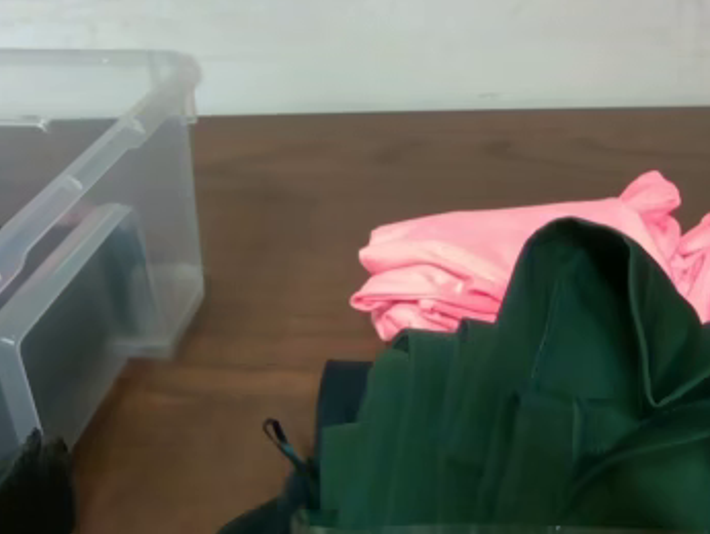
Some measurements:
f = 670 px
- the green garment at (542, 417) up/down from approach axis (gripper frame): 2 in down
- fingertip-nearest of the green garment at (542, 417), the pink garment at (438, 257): the green garment
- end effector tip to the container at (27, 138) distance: 14 in
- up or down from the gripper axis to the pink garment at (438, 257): down
